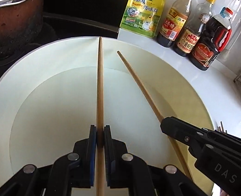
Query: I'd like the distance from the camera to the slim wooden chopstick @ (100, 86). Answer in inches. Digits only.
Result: 6.0
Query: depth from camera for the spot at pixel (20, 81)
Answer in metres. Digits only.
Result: 0.144
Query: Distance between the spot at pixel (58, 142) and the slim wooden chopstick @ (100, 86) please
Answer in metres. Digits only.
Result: 0.083
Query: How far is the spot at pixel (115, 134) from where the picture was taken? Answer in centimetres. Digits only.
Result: 18.5
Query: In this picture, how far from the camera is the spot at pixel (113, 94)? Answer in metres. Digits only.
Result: 0.222
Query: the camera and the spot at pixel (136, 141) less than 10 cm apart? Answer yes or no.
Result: No
